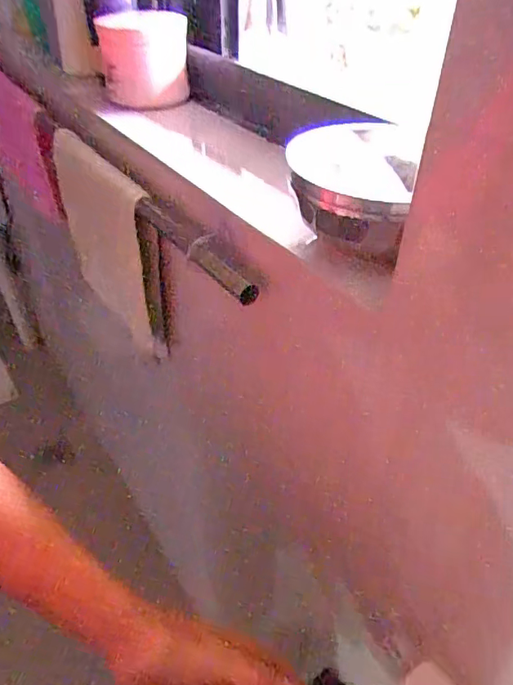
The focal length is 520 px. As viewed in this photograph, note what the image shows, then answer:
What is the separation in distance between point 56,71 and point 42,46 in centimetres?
3.2

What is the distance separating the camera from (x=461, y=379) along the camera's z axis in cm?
39.3

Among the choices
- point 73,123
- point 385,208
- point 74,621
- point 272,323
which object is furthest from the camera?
point 73,123

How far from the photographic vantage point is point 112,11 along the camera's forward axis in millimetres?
671

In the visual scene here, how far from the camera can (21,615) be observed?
1.177ft

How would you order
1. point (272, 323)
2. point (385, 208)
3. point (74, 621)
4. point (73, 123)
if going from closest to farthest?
point (385, 208) < point (74, 621) < point (272, 323) < point (73, 123)

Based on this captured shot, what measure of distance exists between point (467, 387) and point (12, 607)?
1.193 ft

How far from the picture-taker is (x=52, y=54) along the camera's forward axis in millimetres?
699

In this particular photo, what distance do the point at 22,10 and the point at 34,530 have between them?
0.643 meters

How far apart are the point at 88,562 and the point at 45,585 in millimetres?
32

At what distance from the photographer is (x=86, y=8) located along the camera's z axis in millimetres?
661

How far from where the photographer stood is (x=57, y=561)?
0.372 m

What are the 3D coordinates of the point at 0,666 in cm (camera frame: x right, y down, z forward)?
(-17.2, 21.7, 34.2)

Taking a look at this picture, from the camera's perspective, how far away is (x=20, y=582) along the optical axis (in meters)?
0.364

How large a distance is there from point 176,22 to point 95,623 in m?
0.643

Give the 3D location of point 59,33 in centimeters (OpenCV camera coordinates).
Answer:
(-25.2, -39.5, 68.7)

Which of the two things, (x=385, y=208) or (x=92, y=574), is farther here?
(x=92, y=574)

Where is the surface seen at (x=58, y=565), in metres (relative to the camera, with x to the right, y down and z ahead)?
(-0.143, 0.161, 0.371)

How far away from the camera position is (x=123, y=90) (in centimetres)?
64.2

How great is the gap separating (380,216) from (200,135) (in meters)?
0.340

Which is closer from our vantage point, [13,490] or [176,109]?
[13,490]

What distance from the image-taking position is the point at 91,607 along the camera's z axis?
36.9 centimetres

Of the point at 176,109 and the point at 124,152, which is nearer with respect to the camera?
the point at 124,152
